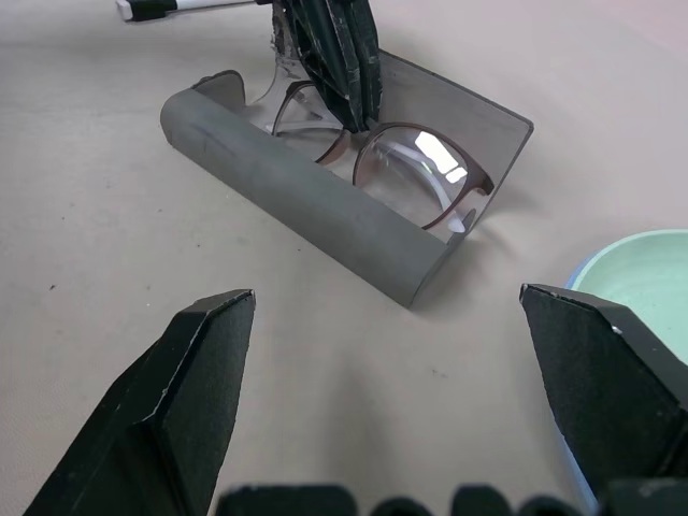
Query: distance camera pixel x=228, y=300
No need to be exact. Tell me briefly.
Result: From the viewpoint of this photo, pixel x=228, y=300 is 8 cm away.
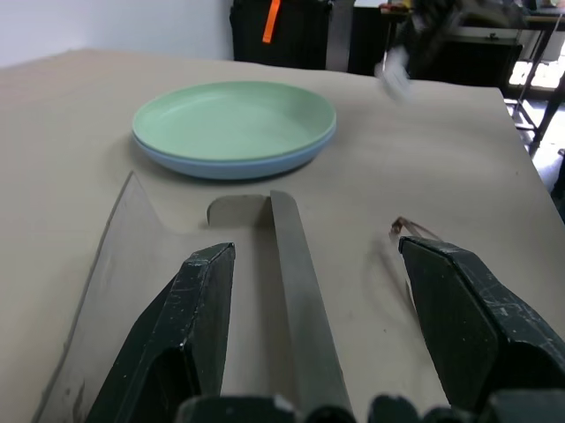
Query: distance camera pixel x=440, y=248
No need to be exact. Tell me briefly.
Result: From the viewpoint of this photo, pixel x=440, y=248 is 9 cm away.
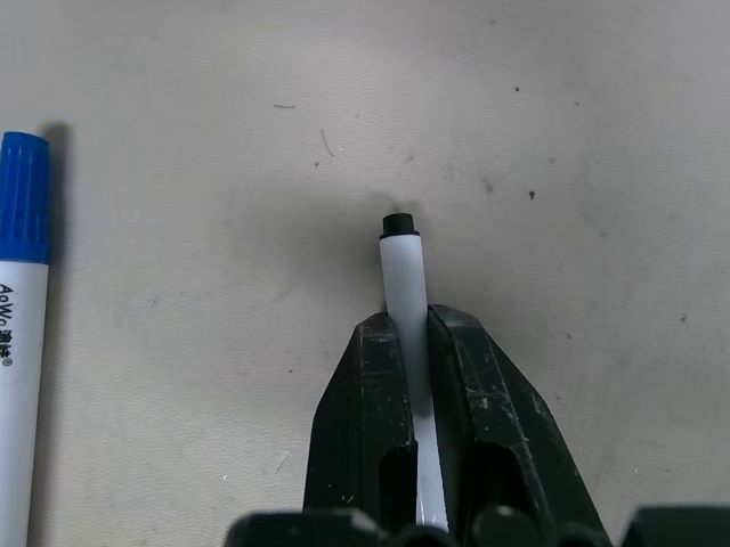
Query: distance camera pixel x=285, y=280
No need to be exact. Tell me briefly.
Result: From the viewpoint of this photo, pixel x=285, y=280 is 11 cm away.
